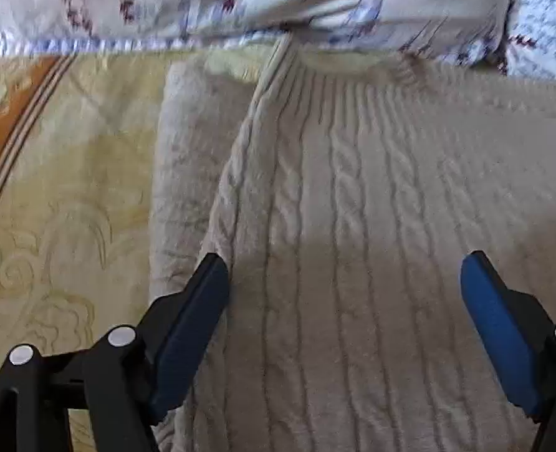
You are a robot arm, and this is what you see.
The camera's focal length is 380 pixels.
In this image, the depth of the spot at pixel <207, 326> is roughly 10 cm.
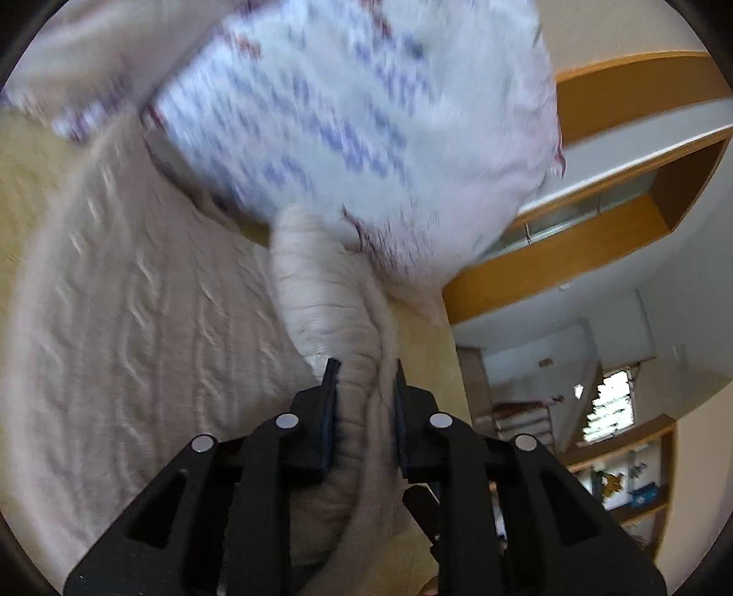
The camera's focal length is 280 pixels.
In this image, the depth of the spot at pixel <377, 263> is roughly 25 cm.
